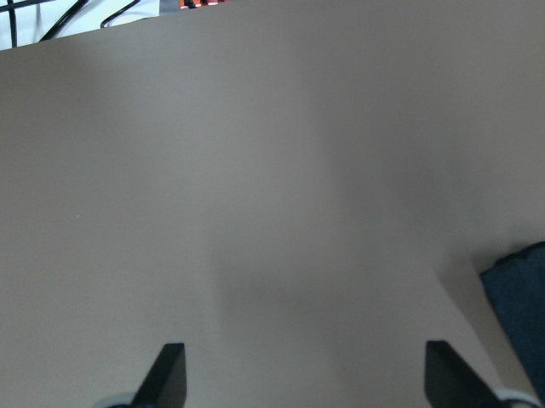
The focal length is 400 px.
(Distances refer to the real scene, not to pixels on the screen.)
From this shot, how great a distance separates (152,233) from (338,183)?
12.1 centimetres

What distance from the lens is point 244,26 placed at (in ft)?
0.929

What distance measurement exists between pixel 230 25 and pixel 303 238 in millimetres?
162

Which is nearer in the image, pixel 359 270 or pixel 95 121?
pixel 359 270

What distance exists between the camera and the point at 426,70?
274mm

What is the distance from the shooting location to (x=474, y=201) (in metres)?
0.252

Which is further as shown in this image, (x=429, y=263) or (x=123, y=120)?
(x=123, y=120)

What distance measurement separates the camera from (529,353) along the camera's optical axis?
0.227 metres

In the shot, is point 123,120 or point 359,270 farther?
point 123,120

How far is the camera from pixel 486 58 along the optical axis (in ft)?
0.907

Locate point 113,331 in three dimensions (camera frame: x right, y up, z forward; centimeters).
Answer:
(-9.3, -7.3, 23.1)

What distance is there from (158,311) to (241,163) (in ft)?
0.342

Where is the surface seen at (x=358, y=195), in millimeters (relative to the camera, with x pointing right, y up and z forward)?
(54, 7, 252)

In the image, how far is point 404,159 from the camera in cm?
25.8

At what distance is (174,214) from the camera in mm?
249

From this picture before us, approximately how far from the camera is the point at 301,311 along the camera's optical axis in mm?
234

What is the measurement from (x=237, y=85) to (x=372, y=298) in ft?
0.543

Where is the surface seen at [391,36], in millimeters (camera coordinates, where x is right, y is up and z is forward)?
(84, 121, 281)

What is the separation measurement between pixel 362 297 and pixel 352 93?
13.6cm

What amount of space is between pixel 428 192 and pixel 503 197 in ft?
0.157

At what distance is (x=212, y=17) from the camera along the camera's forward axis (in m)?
0.285
